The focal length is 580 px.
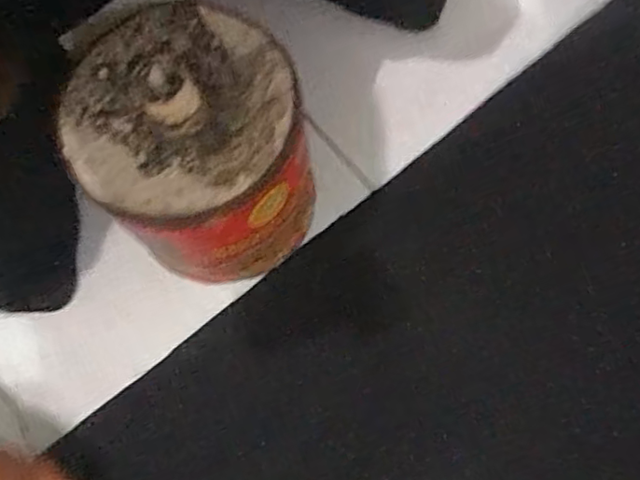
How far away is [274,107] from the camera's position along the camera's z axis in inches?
14.12

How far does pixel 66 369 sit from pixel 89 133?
0.208 m

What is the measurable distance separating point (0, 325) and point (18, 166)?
5.14 inches

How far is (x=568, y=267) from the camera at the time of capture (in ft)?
1.748

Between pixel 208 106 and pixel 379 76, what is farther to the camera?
pixel 379 76

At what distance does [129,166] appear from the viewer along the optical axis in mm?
359

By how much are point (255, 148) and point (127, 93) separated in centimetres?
8.8

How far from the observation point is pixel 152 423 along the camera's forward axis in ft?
1.520

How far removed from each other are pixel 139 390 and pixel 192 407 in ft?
0.144

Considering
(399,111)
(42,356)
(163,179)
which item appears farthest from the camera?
(399,111)

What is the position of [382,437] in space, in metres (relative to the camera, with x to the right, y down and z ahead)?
(0.056, 0.174, 0.493)

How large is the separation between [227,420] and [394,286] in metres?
0.193

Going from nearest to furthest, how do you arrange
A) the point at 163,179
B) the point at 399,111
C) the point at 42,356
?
the point at 163,179, the point at 42,356, the point at 399,111

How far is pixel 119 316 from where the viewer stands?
1.579ft

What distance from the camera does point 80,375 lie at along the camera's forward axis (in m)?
0.469

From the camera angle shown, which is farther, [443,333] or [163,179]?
[443,333]

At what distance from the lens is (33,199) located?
0.501m

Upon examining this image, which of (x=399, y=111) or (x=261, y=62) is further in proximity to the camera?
(x=399, y=111)

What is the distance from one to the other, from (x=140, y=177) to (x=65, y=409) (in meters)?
0.219

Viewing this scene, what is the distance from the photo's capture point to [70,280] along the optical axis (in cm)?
49.3

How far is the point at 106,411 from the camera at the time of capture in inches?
17.90

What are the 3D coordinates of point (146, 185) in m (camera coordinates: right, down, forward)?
(-0.102, -0.031, 0.355)

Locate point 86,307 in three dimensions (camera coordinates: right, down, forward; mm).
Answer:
(-190, 57, 486)
